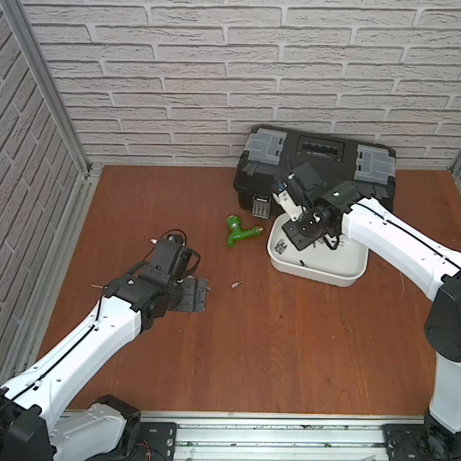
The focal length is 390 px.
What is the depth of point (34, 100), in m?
0.993
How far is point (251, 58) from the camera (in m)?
0.980
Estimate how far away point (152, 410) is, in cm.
79.9
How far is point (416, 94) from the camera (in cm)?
106.5
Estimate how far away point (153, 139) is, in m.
1.180
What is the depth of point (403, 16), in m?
0.900
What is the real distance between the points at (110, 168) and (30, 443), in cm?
94.4
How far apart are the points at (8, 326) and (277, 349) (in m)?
0.618
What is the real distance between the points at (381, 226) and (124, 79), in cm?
78.4
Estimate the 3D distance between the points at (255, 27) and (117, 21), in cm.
32.4
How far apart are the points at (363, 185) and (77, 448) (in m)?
0.766
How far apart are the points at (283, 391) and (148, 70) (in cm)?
83.3
